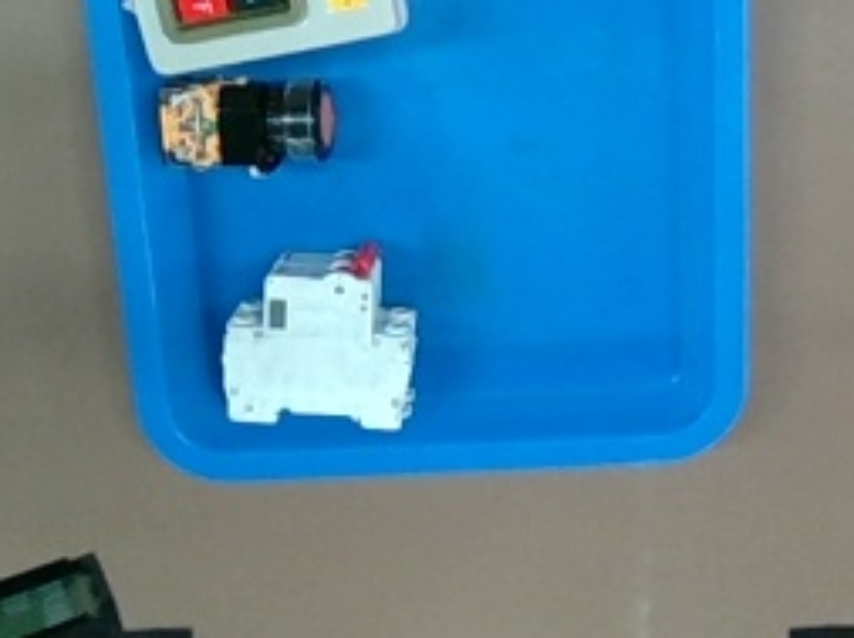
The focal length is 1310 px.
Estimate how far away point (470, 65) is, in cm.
55.8
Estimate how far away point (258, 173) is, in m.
0.555
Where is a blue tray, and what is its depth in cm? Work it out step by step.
Position in the image: (538, 160)
Endpoints: (96, 78), (748, 61)
Size in the image = √((748 - 96)² + (78 - 61)²) = 652 px
Actual size ≈ 26.2 cm
Distance = focal length × actual size / size in the image = 1310 × 26.2 / 652 = 52.6 cm
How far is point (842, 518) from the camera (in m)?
0.621
